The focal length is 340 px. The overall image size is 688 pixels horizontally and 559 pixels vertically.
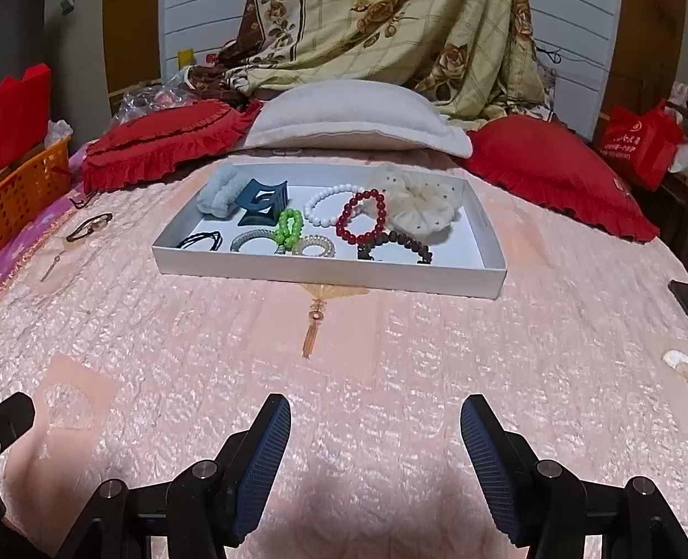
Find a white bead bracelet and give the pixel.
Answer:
(331, 203)

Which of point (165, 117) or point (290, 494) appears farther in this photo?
point (165, 117)

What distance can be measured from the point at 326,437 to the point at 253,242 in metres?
0.224

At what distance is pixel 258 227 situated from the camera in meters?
0.374

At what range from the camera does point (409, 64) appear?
846mm

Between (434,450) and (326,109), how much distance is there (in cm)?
52.2

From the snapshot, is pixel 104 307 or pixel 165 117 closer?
pixel 104 307

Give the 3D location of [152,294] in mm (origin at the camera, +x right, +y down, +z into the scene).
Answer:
(-184, 10, 290)

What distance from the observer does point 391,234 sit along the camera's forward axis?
1.155 feet

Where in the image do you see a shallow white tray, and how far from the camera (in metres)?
(322, 267), 0.295 metres

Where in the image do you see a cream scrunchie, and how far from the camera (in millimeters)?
(423,203), 365 millimeters

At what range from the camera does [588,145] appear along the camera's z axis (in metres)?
1.015

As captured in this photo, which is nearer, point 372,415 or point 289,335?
point 372,415

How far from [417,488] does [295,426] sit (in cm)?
8.3

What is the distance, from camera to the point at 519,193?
474mm

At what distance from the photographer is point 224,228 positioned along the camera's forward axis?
0.374 m

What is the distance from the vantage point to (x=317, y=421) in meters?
0.200

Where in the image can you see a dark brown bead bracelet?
[395, 248]

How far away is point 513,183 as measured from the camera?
19.02 inches

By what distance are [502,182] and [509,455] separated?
507 millimetres

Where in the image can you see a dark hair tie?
(88, 226)

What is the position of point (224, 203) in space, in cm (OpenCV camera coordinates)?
(-13.9, -8.9, 37.3)

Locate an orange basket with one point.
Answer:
[6, 203]
